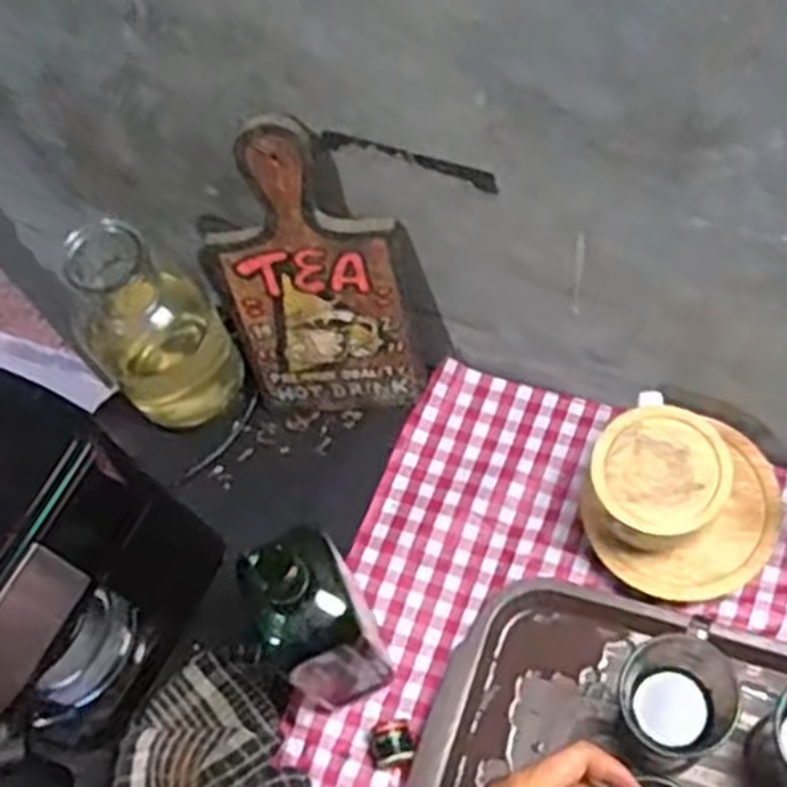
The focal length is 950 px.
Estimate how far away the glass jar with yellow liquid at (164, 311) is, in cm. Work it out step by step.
Edges: (69, 234), (228, 410)
Real size ~ 19.6 cm
Size in pixels = sqrt((228 - 69)**2 + (410 - 234)**2) = 237 px
Distance = focal length * real size / size in pixels = 950 * 19.6 / 237 = 78.6 cm
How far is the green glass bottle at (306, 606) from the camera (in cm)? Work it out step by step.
Edges: (266, 541), (351, 703)
Real size ~ 12.7 cm
Size in pixels = sqrt((351 - 266)**2 + (703 - 541)**2) = 183 px
Distance = focal length * real size / size in pixels = 950 * 12.7 / 183 = 65.9 cm
